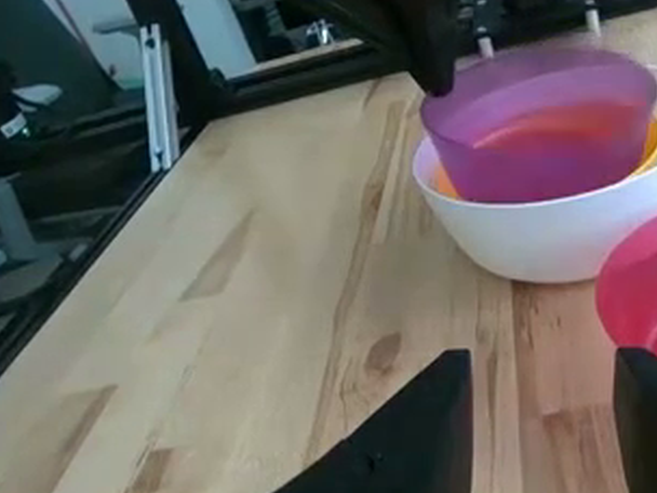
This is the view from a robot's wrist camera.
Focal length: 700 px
The camera depth at the point at <584, 171> is 30.7 cm.
The camera sees the point at <470, 124> at a depth of 38.2 cm.
In this image, the depth of the point at <593, 208> is roughly 28.8 cm.
